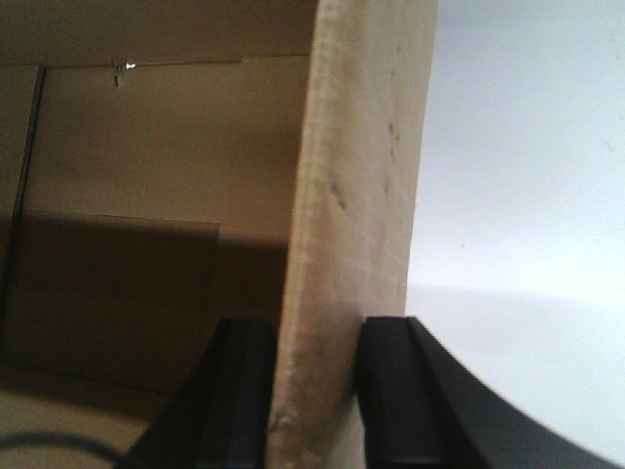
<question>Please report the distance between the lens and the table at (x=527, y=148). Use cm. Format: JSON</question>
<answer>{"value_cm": 37.7}</answer>
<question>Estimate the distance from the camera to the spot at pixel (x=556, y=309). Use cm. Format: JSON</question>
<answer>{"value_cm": 34.5}</answer>
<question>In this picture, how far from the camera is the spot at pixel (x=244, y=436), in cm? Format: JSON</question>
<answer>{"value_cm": 7.2}</answer>
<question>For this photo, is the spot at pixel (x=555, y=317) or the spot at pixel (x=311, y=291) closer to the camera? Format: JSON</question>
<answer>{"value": "spot at pixel (x=311, y=291)"}</answer>
